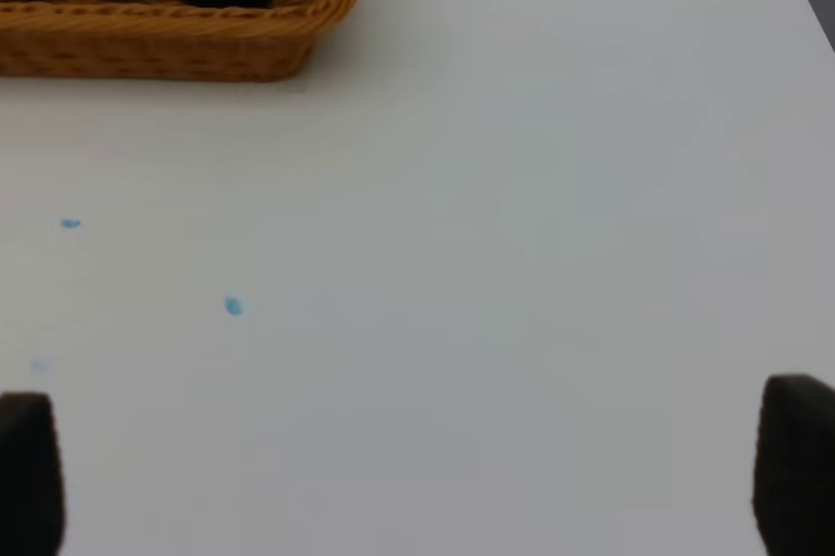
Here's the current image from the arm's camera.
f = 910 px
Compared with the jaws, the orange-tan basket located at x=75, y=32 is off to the left.
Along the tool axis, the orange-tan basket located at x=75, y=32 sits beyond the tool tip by 382 millimetres.
